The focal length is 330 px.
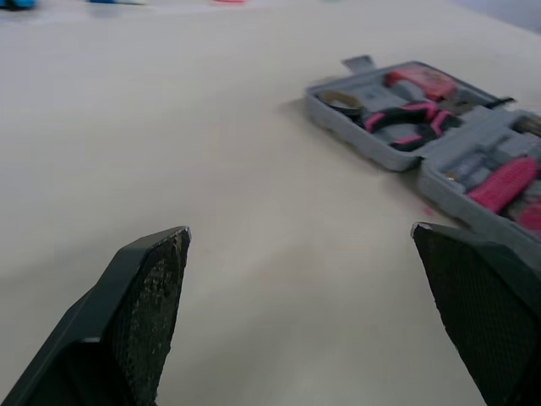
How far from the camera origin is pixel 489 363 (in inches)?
2.66

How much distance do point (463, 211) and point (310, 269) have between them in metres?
0.118

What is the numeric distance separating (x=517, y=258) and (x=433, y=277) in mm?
26

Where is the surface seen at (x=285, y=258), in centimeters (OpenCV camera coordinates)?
(0.7, 2.7, 17.0)

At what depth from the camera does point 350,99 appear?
0.960 feet

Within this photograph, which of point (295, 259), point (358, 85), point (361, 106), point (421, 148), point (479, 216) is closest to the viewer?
point (295, 259)

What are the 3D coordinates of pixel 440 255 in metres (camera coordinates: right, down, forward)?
(0.044, 0.013, 0.087)

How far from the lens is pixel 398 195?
0.222m

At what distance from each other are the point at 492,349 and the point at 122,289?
2.91 inches

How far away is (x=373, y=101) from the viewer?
0.303 meters

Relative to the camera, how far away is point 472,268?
0.239ft

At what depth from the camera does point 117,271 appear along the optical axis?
0.067m

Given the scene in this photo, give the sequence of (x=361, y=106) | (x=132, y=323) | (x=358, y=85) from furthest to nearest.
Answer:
(x=358, y=85) → (x=361, y=106) → (x=132, y=323)

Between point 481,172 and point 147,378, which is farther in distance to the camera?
point 481,172

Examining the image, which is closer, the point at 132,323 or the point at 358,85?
the point at 132,323

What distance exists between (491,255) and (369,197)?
0.480ft

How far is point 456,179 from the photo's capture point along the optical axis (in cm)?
23.3

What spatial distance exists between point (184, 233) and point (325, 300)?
0.276 ft

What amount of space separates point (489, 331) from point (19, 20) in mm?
475

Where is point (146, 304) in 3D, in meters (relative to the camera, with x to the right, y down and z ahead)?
(-0.026, 0.020, 0.068)

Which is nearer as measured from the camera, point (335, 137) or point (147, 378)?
point (147, 378)

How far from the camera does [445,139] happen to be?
26.1cm

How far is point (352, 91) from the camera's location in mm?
314
